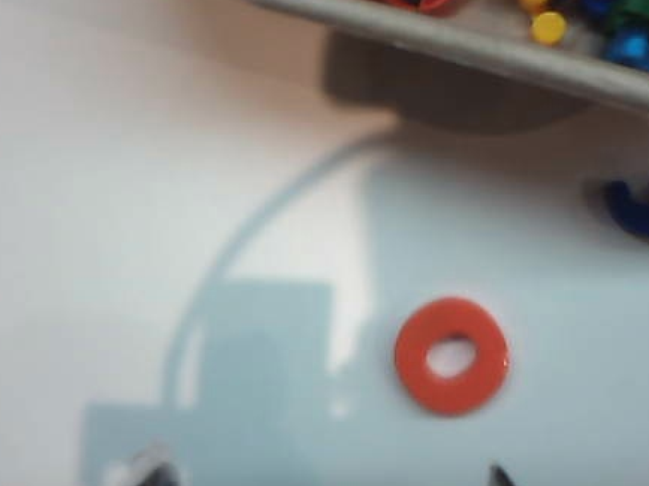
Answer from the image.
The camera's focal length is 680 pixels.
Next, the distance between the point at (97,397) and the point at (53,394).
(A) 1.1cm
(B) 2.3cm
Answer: (A) 1.1cm
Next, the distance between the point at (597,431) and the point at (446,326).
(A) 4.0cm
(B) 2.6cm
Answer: (A) 4.0cm
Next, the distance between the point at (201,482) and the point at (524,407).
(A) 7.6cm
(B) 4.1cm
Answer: (A) 7.6cm
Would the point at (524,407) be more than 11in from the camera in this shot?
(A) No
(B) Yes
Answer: (A) No
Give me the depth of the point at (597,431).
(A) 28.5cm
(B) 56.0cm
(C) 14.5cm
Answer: (C) 14.5cm
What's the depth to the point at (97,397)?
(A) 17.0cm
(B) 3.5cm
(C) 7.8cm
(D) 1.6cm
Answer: (A) 17.0cm
